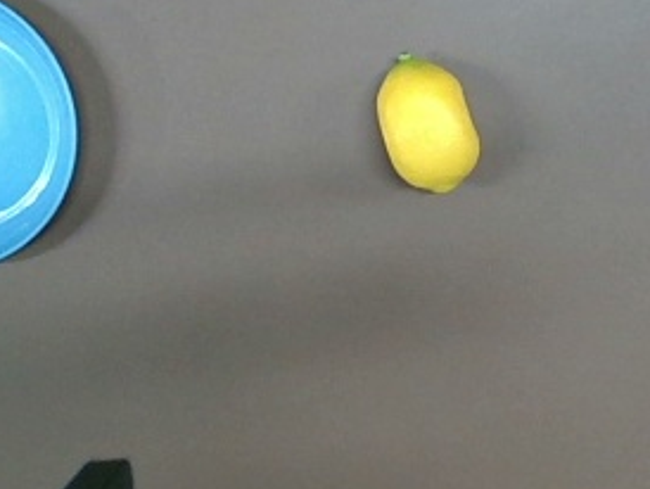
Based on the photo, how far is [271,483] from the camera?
699 mm

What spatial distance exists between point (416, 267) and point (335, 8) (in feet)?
0.61

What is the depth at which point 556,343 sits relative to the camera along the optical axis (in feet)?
2.08

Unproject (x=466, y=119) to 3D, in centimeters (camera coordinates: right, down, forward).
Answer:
(8.8, -7.8, 56.4)

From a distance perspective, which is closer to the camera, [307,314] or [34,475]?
[307,314]

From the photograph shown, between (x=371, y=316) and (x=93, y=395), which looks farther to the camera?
(x=93, y=395)

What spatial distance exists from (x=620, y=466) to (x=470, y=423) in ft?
0.36

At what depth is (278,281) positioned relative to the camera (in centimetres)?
66.3

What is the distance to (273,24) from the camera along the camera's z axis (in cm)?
62.2

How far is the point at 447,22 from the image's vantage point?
599 mm

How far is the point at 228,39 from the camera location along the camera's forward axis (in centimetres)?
63.0

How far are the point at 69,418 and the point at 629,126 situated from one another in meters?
0.45

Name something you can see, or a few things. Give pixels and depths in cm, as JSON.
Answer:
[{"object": "lemon", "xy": [428, 124], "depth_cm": 55.7}]

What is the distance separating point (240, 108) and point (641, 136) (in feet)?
0.90

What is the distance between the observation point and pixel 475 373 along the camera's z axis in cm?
65.1

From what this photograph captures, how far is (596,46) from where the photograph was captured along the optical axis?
58.3 cm

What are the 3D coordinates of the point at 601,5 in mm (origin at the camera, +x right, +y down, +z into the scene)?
(182, -157, 577)
